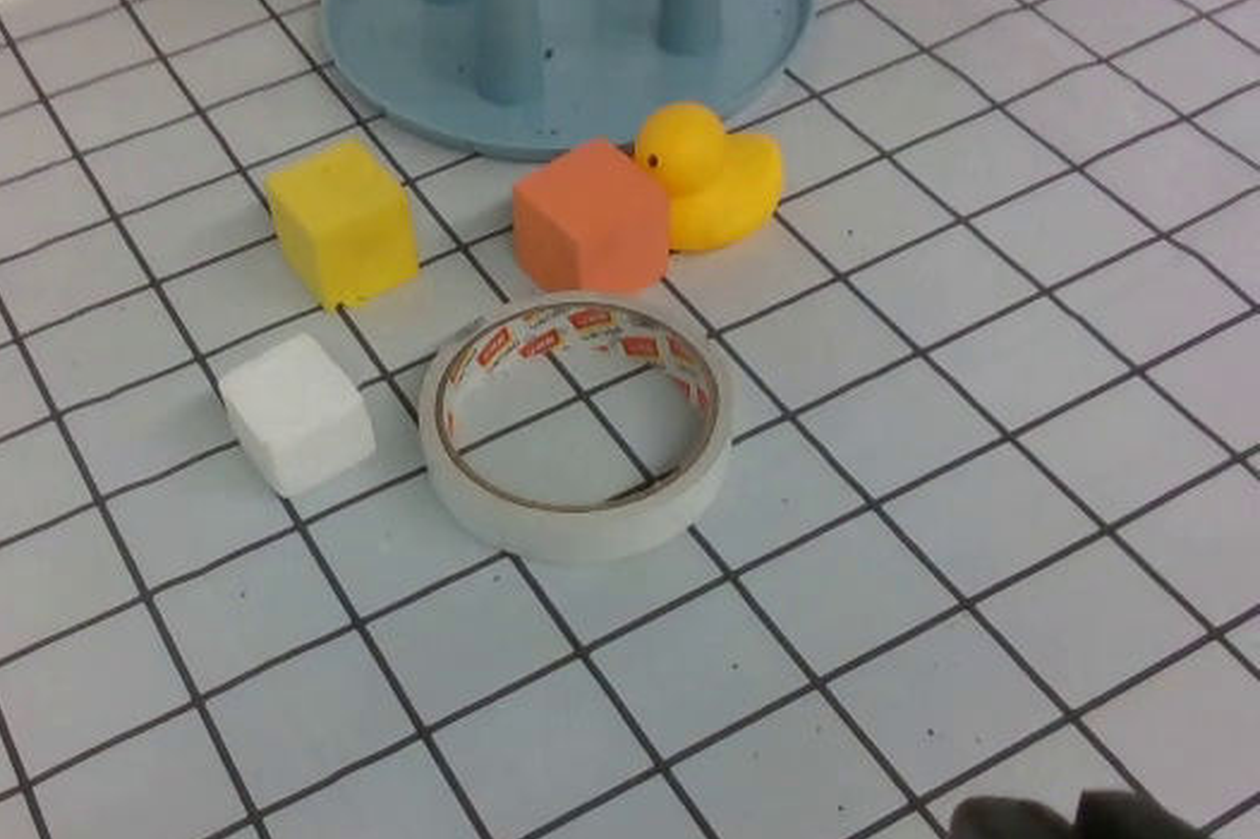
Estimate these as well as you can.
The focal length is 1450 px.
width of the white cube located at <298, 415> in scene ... 3.7 cm.
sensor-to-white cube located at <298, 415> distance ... 41.9 cm.
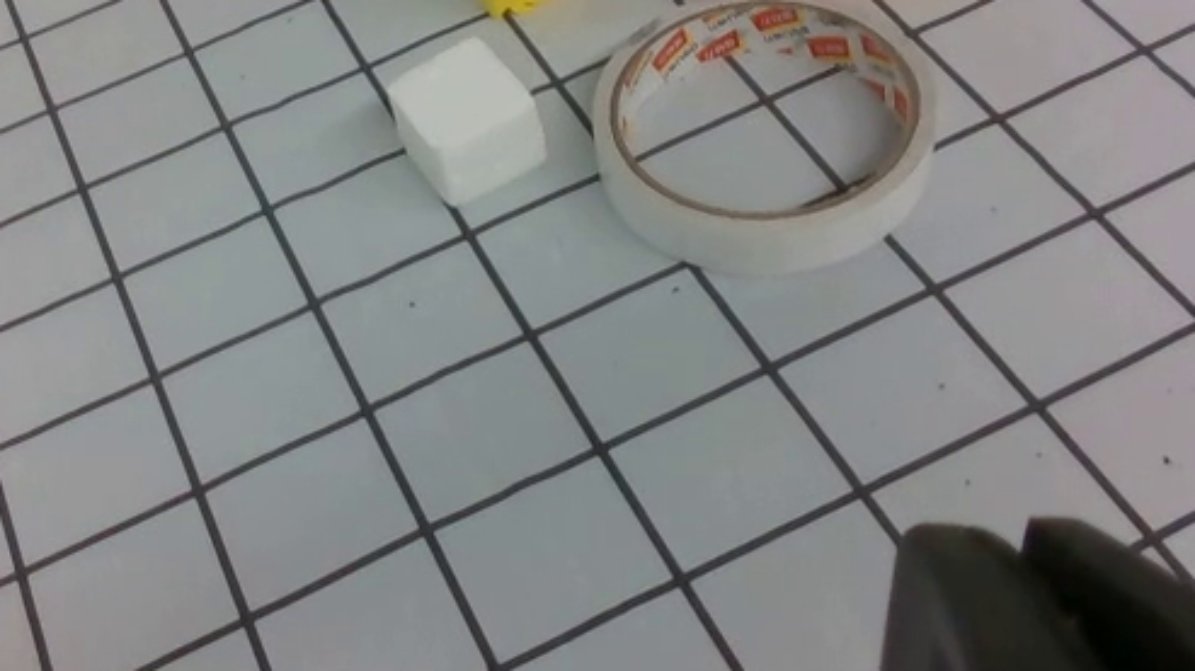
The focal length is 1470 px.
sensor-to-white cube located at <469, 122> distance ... 41.1 cm.
